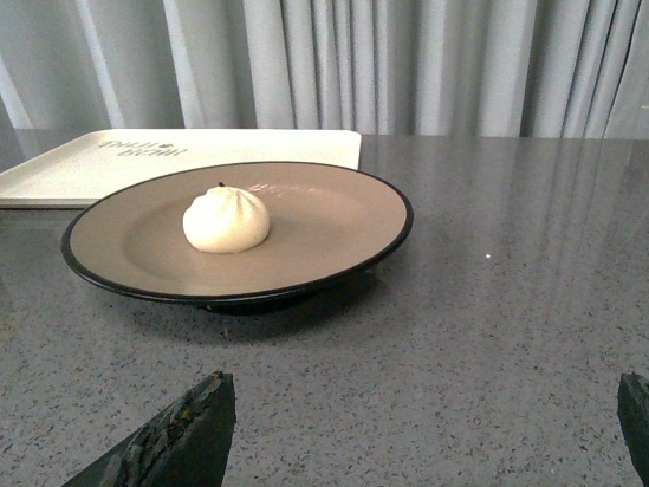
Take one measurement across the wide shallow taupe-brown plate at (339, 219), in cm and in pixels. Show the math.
True size: about 21.2 cm
Edge pixels: (63, 252), (411, 217)
Apparent size = sqrt((411 - 63)^2 + (252 - 217)^2) = 350 px
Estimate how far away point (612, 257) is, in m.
0.374
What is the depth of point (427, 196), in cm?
48.1
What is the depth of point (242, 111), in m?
0.731
